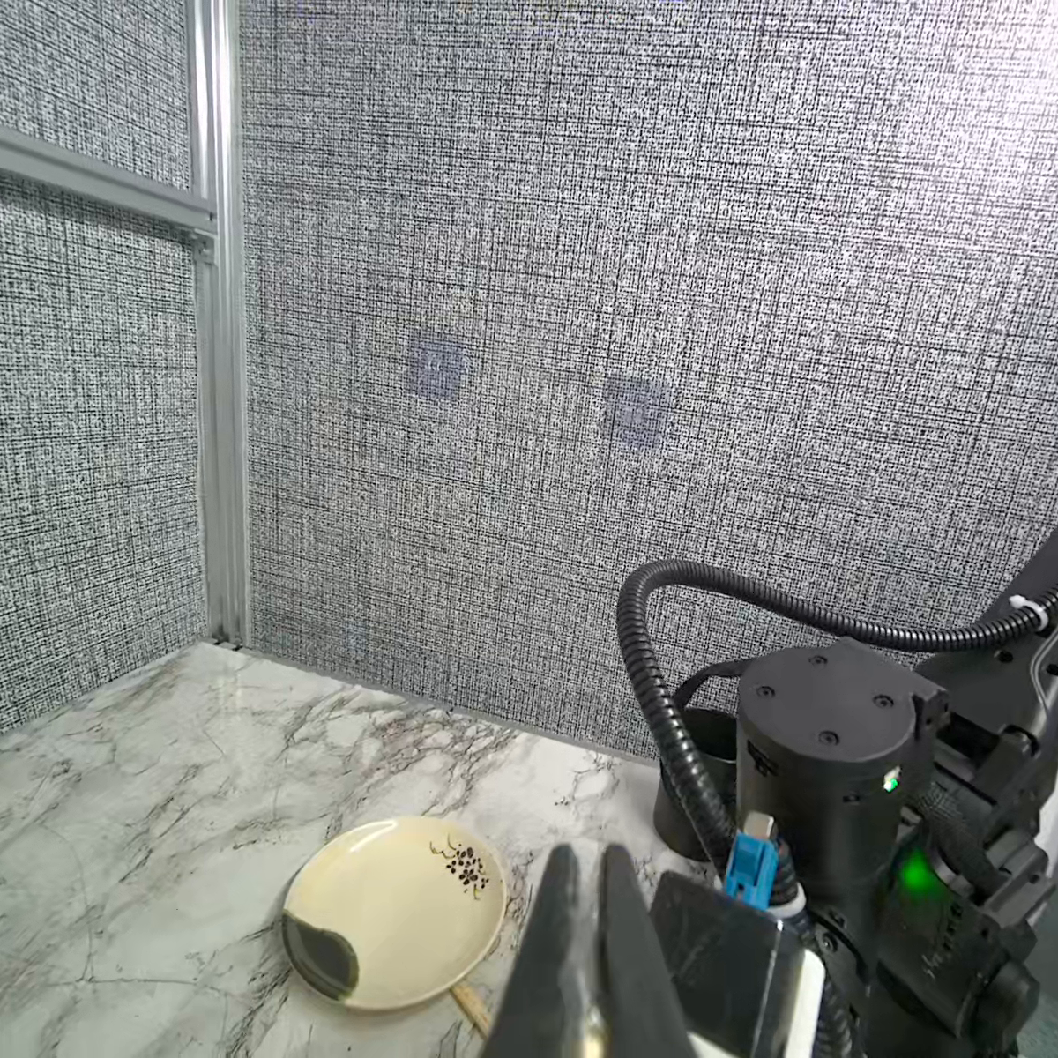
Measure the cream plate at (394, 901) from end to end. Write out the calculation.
True size: about 14.2 cm
Edges: (282, 933), (505, 893)
Size in pixels = sqrt((505 - 282)^2 + (933 - 893)^2) = 227 px
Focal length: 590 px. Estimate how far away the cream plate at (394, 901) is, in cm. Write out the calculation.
Distance = focal length * true size / size in pixels = 590 * 14.2 / 227 = 36.9 cm
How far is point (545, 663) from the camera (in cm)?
70.1
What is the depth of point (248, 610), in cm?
76.9
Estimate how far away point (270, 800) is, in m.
0.472
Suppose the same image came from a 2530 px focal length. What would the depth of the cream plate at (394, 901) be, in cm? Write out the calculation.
Distance = focal length * true size / size in pixels = 2530 * 14.2 / 227 = 158.3 cm
